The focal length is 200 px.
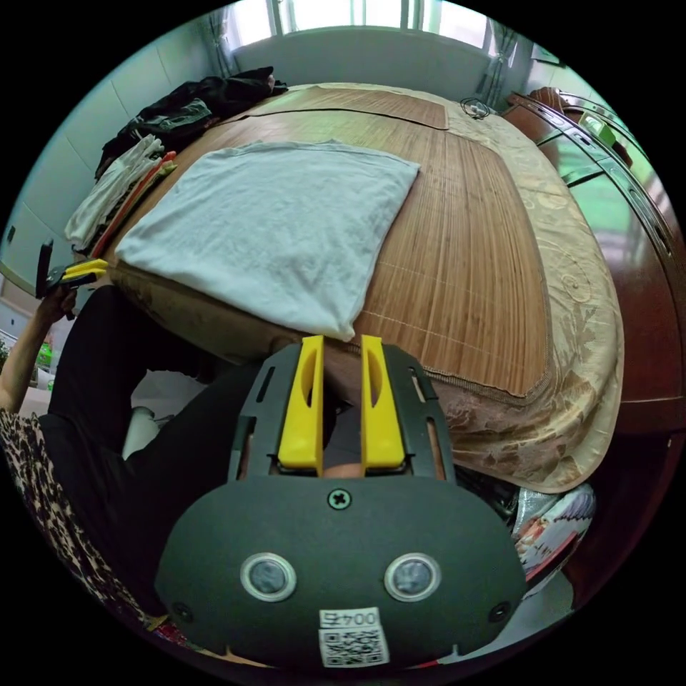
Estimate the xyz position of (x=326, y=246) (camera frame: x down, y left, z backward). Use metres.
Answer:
(-0.129, 0.025, -0.239)

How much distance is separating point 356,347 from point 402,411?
0.152 metres

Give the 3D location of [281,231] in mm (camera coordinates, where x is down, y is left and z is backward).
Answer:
(-170, 95, -256)

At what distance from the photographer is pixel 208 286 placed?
233 millimetres

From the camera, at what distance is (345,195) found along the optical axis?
27.2 cm

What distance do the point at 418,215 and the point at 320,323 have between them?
0.251 meters

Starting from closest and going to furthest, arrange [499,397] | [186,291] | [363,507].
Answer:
[363,507] < [499,397] < [186,291]

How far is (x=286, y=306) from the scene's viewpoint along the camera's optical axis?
8.79 inches

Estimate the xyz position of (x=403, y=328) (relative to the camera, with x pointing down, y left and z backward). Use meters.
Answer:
(-0.022, -0.068, -0.229)

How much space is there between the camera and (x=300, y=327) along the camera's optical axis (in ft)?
0.723

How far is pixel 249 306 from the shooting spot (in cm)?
22.5

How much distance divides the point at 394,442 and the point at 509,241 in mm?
416

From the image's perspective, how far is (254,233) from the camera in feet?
0.858

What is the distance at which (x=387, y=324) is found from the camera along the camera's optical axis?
231mm

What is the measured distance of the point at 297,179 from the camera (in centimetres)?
30.0

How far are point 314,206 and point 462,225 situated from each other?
0.824 feet

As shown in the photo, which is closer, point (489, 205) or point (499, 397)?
point (499, 397)

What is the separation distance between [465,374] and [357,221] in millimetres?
244

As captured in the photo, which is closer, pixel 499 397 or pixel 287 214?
pixel 499 397

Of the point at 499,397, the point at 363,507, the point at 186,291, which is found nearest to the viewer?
the point at 363,507

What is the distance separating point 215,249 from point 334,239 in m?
0.192

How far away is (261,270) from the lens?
0.237 meters
